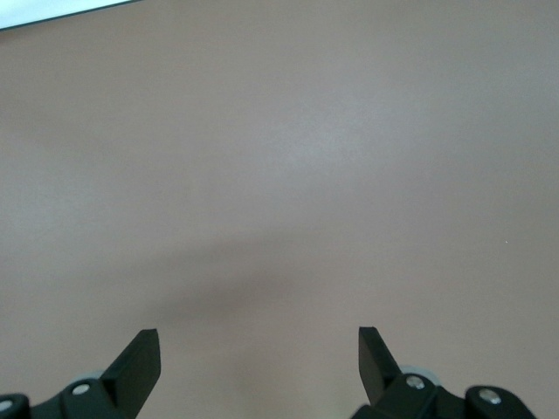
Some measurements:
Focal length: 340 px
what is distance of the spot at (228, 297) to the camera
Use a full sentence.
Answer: The estimated depth of the spot at (228, 297) from the camera is 65.9 cm.
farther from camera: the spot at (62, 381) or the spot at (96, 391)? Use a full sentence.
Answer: Between the spot at (62, 381) and the spot at (96, 391), the more distant from the lens is the spot at (62, 381).
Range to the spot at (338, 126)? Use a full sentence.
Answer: The image puts the spot at (338, 126) at a depth of 62.7 cm.
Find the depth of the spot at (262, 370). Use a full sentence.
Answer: From the viewpoint of this photo, the spot at (262, 370) is 66.9 cm away.
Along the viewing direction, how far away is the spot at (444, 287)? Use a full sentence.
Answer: The spot at (444, 287) lies at roughly 64.9 cm from the camera.
